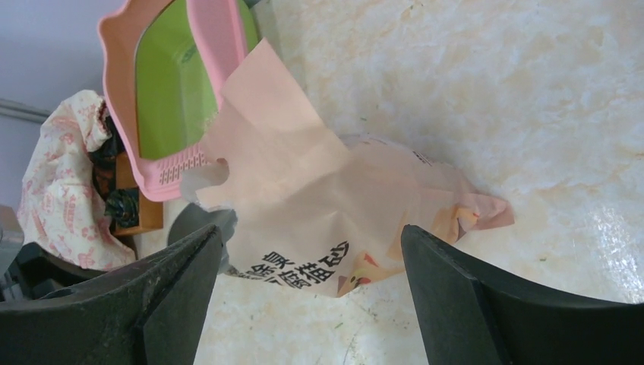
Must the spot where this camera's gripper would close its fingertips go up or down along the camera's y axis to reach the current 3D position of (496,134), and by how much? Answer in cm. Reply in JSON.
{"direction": "up", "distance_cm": 7.6}

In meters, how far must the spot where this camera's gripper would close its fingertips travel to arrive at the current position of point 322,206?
0.064

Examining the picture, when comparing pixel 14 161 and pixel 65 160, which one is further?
pixel 14 161

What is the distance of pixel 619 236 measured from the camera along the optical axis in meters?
0.300

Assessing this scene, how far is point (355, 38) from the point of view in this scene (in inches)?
18.69

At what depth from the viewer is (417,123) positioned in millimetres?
413

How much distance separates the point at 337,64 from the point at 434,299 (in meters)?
0.435

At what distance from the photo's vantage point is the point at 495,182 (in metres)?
0.359

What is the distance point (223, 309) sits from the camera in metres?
0.560

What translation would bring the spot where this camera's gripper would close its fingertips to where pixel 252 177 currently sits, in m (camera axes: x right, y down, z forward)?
(-0.039, -0.025, 0.052)

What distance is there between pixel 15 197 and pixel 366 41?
0.868 meters

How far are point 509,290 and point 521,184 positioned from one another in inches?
12.60

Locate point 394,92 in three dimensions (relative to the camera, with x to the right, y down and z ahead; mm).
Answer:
(95, -122, 434)

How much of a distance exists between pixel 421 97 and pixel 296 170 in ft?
0.927

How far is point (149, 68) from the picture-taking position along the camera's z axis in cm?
64.9

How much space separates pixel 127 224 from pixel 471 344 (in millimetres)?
721

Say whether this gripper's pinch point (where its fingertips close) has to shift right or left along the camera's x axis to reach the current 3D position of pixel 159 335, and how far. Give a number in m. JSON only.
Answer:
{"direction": "left", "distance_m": 0.041}

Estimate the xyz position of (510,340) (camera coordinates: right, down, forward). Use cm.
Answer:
(3.9, 3.2, 6.7)

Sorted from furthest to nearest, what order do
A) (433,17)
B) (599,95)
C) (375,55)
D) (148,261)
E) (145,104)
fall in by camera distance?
1. (145,104)
2. (375,55)
3. (433,17)
4. (599,95)
5. (148,261)

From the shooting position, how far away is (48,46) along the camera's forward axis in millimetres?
645

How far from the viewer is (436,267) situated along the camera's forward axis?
0.352 feet

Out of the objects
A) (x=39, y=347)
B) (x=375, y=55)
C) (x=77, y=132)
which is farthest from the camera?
(x=77, y=132)

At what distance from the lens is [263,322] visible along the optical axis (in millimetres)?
511

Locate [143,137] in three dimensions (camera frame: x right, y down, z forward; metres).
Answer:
(-0.334, -0.088, 0.608)

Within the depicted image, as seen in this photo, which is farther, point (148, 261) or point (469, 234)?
point (469, 234)

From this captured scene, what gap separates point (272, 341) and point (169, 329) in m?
0.449
